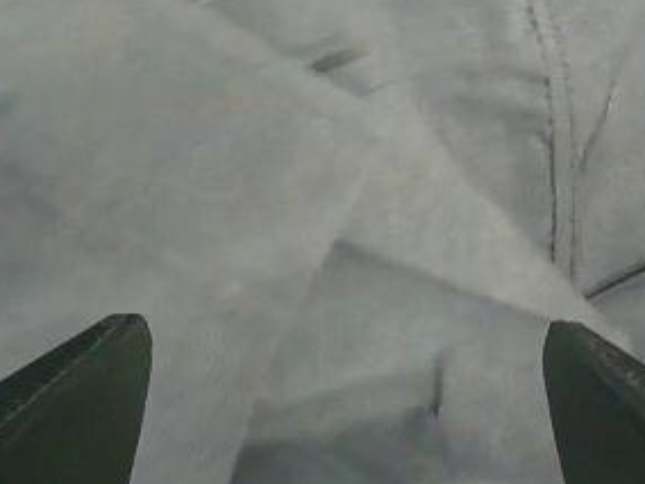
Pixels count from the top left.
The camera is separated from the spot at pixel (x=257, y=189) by 20.3 cm.
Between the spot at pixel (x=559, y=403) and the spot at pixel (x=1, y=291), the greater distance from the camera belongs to the spot at pixel (x=1, y=291).
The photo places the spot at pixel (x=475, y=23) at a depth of 21.7 cm.
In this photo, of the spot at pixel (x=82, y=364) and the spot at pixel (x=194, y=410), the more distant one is the spot at pixel (x=194, y=410).
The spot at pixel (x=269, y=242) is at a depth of 20.8 cm.
